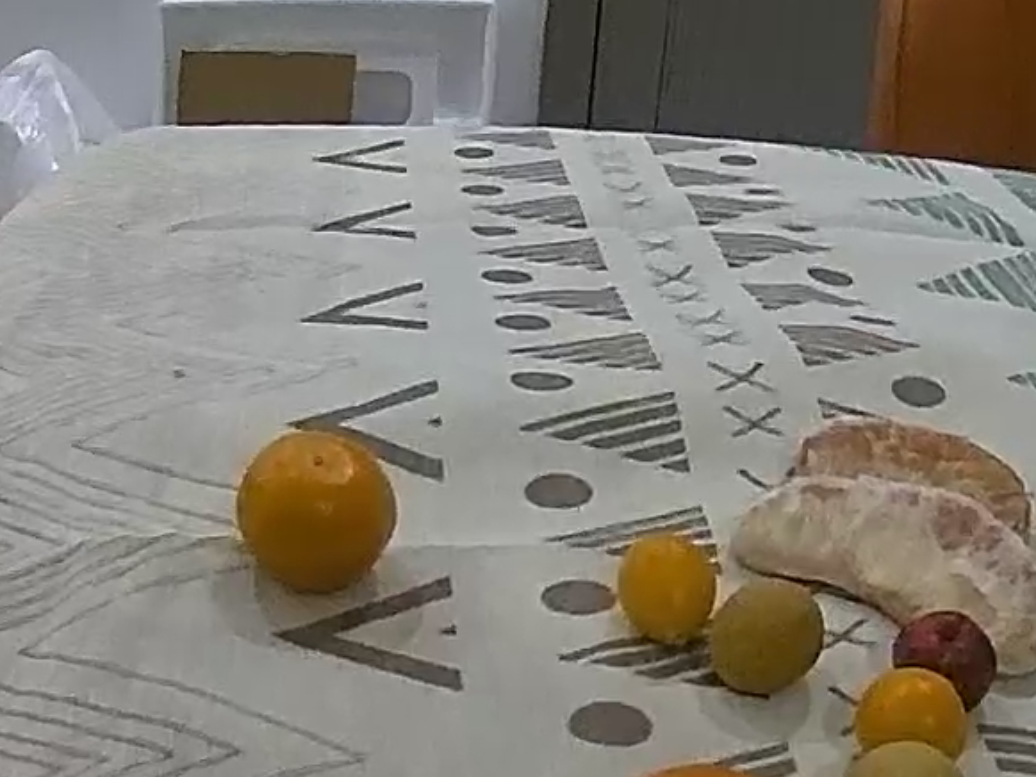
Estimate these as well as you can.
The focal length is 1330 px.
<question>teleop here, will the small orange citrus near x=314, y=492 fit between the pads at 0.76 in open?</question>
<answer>No</answer>
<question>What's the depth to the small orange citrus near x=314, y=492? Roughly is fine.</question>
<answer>Somewhere near 12 in.</answer>
